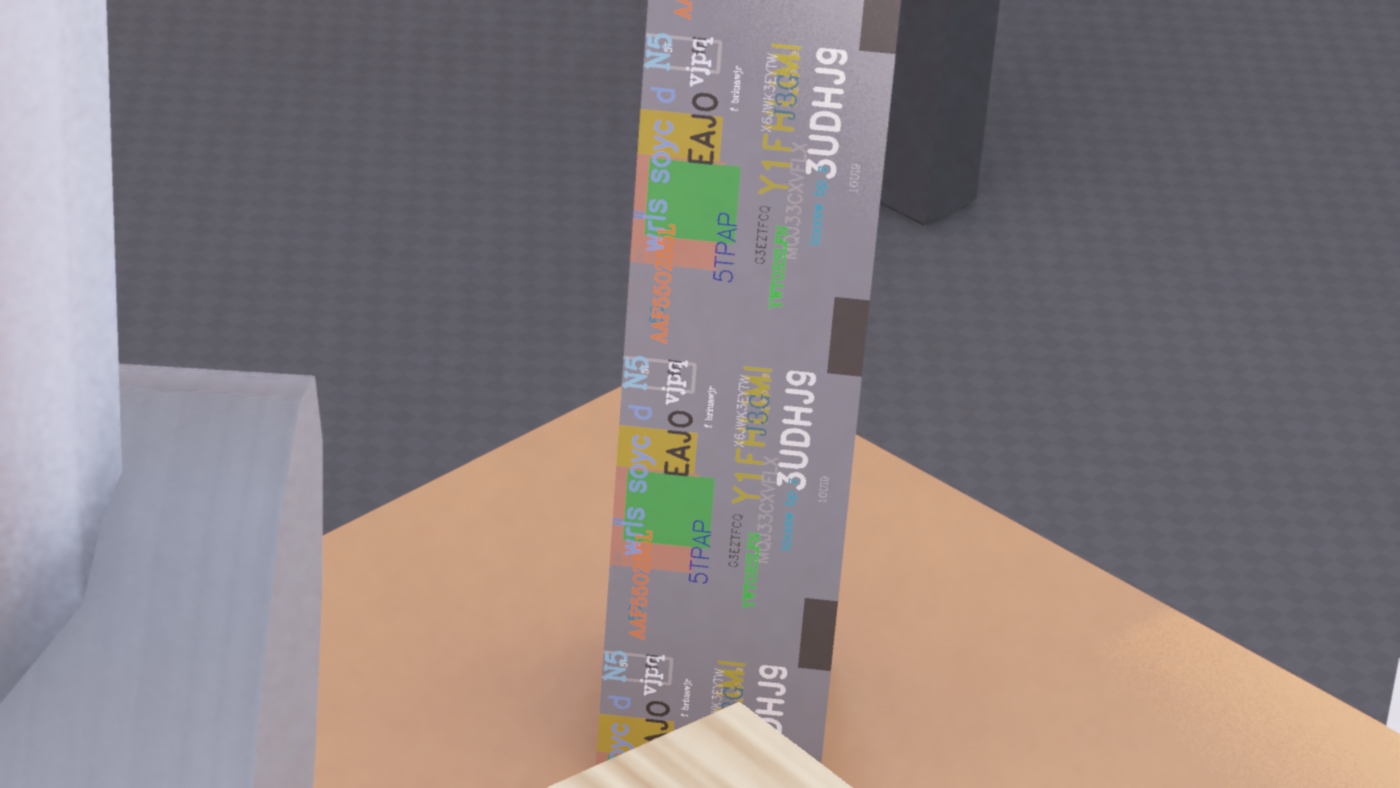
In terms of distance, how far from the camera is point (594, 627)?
0.788m

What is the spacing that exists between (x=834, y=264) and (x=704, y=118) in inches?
1.33

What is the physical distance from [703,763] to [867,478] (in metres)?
0.178

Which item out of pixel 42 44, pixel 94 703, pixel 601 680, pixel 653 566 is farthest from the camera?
pixel 601 680

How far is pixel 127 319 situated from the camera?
2251 mm

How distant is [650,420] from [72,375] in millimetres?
313

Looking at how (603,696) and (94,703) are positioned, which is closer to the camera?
(94,703)

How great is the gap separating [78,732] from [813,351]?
0.983ft

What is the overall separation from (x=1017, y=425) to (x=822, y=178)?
1546 mm

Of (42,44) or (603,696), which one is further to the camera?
(603,696)

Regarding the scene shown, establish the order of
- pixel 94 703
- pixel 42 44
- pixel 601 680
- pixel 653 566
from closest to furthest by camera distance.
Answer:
pixel 42 44
pixel 94 703
pixel 653 566
pixel 601 680

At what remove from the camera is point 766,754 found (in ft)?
2.201

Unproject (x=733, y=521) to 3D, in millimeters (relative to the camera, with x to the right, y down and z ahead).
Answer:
(6, 22, 720)

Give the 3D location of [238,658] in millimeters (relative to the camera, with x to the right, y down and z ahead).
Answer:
(-46, 26, 420)

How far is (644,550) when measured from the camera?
72.4 cm

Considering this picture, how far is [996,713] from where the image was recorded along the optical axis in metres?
0.774

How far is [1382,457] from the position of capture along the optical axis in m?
2.219

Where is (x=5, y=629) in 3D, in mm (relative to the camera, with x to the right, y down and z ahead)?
(-68, 23, 410)

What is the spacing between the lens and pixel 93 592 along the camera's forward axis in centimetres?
42.3

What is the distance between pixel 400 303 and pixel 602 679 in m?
1.554

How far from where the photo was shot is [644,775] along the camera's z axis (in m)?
0.664

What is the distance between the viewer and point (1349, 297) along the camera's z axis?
2.359 m

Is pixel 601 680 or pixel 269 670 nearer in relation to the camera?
pixel 269 670
